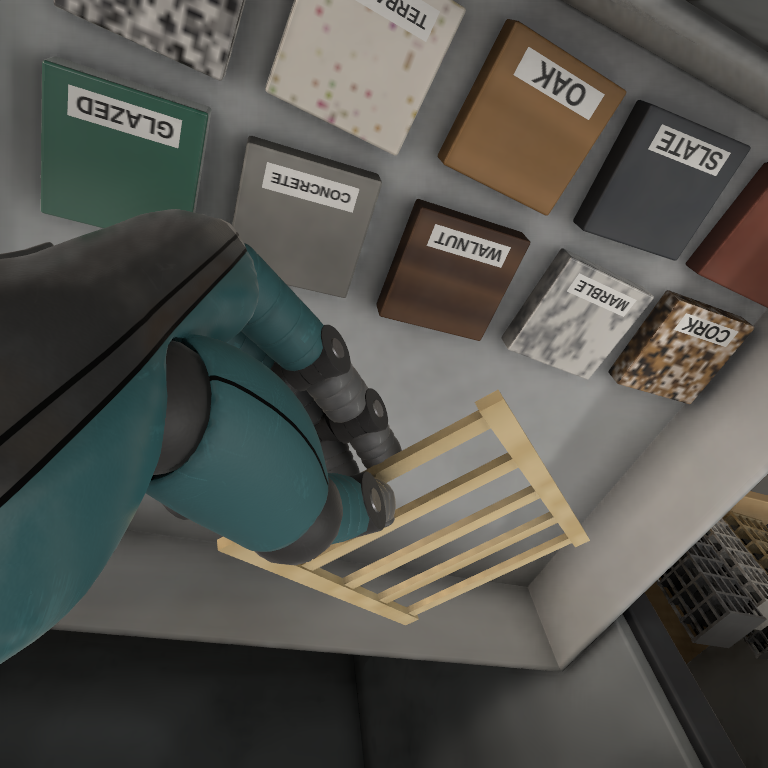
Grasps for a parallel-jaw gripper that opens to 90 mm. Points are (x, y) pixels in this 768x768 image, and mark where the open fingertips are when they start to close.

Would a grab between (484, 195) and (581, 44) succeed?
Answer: No

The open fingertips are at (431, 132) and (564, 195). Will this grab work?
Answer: Yes

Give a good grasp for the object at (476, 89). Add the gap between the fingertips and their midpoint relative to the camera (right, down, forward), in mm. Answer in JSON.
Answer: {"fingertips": [[453, 82], [589, 159]], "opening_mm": 90, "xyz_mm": [74, -137, 296]}

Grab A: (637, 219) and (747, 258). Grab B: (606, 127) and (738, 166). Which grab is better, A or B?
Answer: B

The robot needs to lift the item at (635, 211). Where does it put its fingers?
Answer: [[631, 256], [729, 118]]

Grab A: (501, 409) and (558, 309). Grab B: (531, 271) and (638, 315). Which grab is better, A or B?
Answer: B

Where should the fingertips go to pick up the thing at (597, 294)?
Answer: [[546, 369], [613, 254]]

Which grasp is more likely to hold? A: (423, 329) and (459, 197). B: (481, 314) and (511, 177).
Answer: A

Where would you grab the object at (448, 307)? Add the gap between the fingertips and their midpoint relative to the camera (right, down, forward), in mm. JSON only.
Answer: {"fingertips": [[378, 250], [512, 288]], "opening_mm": 90, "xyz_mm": [39, -69, 340]}

